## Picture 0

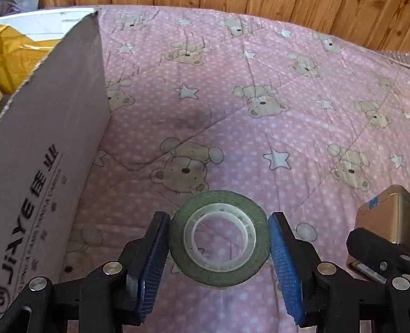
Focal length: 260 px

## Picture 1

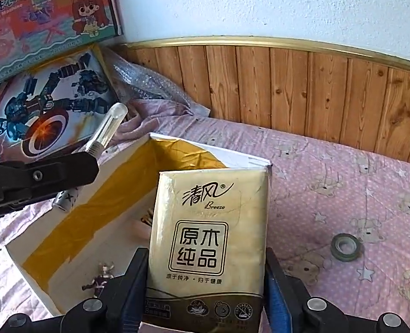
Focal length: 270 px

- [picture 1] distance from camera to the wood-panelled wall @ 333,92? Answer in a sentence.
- It's about 0.528 m away.
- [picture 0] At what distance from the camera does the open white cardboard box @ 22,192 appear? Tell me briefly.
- Looks like 0.112 m.
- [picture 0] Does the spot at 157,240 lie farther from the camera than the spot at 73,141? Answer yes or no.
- No.
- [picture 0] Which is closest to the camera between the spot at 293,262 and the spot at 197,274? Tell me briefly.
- The spot at 293,262.
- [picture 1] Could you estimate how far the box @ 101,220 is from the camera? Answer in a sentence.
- Its depth is about 0.399 m.
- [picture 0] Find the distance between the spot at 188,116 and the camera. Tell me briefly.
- 0.266 m from the camera.
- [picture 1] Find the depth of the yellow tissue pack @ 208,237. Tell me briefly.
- Roughly 0.104 m from the viewpoint.
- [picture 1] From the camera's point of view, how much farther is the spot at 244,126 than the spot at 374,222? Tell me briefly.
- Close to 0.303 m.
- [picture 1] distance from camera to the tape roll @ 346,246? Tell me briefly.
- 0.342 m, roughly.
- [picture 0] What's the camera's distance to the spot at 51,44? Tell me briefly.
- Around 0.183 m.
